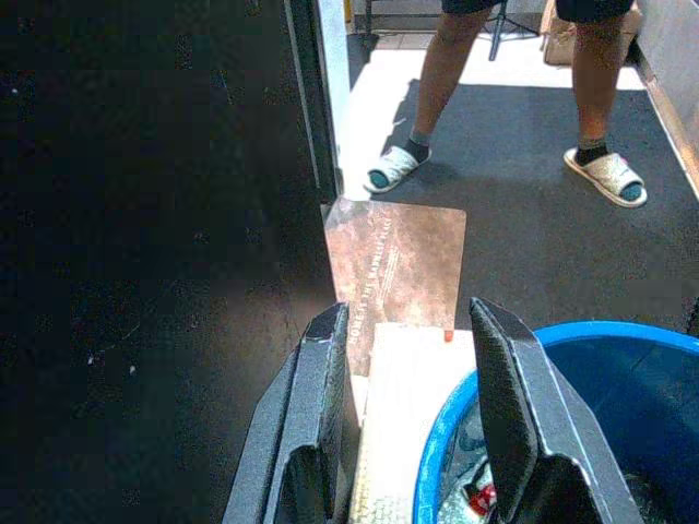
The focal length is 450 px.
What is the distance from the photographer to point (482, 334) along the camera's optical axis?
0.323 ft

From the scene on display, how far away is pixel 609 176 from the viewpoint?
118.8cm

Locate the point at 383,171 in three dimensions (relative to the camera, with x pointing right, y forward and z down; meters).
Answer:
(0.086, 1.257, -0.259)

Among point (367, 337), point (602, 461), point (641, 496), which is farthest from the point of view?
point (367, 337)

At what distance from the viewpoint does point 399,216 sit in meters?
1.194

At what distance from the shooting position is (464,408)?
0.320 metres

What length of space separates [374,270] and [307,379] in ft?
3.263

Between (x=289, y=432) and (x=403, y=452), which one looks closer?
(x=289, y=432)

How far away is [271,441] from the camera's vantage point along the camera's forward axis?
0.069 meters

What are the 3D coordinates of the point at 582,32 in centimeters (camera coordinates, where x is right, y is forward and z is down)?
(53.0, 102.5, -53.6)

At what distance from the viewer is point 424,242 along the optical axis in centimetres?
112.5

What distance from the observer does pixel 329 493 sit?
7.8cm

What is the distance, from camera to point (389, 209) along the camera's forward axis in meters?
1.221

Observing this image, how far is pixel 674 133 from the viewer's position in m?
1.356

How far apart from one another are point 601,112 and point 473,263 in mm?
533

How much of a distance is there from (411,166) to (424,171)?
0.059 metres

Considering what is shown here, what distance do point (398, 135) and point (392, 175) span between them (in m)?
0.265

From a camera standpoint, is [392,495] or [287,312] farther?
[392,495]

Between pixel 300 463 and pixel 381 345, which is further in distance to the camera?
pixel 381 345

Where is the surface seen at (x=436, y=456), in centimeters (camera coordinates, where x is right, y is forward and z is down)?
(5.4, 28.9, 12.5)

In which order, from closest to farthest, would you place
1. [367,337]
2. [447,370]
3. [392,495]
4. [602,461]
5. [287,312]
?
[602,461] < [287,312] < [392,495] < [447,370] < [367,337]

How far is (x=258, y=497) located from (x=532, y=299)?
1.013 metres
